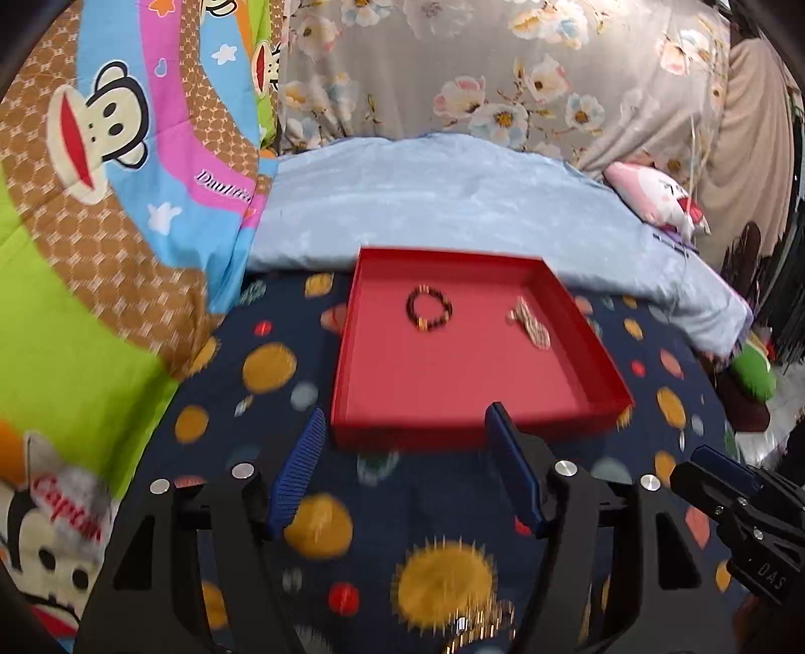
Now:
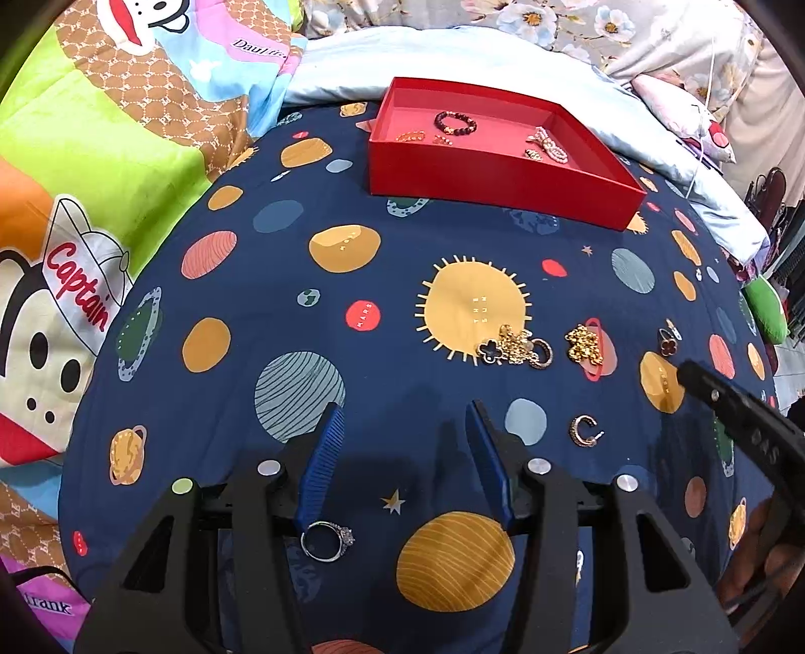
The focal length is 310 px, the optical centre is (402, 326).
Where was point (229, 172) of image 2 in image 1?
[192, 379]
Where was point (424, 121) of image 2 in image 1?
[395, 308]
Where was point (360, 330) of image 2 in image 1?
[343, 612]
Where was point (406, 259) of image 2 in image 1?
[379, 541]
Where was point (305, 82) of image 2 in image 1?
[266, 245]
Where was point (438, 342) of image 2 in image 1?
[411, 619]
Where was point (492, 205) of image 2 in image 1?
[467, 450]
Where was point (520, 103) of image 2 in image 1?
[499, 265]
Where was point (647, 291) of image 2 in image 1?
hidden
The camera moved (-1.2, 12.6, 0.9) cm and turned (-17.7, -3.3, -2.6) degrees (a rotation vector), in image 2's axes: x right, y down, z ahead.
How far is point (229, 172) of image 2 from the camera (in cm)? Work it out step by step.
In image 1: (192, 379)
Lens distortion: too large to triangulate
Estimated depth ≈ 26.2 cm
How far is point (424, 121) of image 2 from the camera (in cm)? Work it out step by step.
In image 1: (395, 308)
Lens distortion: too large to triangulate
Estimated depth ≈ 32.0 cm
